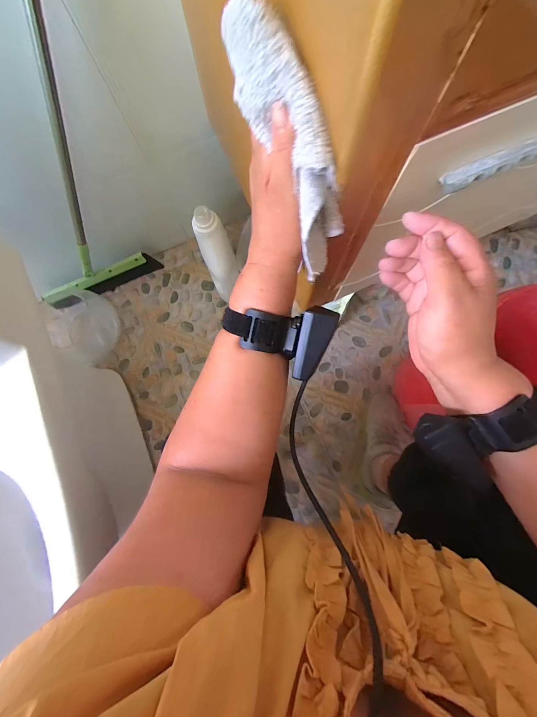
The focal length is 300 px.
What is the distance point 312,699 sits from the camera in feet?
0.512

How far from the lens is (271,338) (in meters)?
0.271

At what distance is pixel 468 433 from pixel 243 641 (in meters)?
0.221

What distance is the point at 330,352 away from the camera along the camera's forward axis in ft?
2.716

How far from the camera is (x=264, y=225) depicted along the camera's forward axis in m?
0.251

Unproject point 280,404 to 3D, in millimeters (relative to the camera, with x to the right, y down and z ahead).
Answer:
(12, 46, 300)

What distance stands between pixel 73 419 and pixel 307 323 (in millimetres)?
397

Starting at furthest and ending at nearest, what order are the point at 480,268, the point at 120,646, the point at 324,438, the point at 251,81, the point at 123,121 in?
the point at 324,438
the point at 123,121
the point at 480,268
the point at 251,81
the point at 120,646

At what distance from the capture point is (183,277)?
89.0 centimetres

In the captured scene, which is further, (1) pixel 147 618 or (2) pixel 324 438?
(2) pixel 324 438

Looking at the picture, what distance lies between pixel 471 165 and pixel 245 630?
0.394 meters

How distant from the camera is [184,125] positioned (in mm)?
604

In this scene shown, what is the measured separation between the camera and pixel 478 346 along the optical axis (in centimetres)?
24.0

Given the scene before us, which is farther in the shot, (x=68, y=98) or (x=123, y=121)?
(x=123, y=121)

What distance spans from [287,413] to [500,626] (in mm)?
624

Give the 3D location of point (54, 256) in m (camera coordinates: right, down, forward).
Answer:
(-0.596, -0.285, 0.830)

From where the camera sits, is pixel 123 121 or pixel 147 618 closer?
pixel 147 618

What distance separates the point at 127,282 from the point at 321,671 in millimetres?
931

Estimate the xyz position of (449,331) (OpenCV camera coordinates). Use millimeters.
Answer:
(141, -21, 236)

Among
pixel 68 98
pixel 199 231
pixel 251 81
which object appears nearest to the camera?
pixel 251 81

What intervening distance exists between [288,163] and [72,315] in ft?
3.000

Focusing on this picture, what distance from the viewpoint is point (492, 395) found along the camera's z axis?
24.3 centimetres

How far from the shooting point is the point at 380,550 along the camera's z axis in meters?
0.261
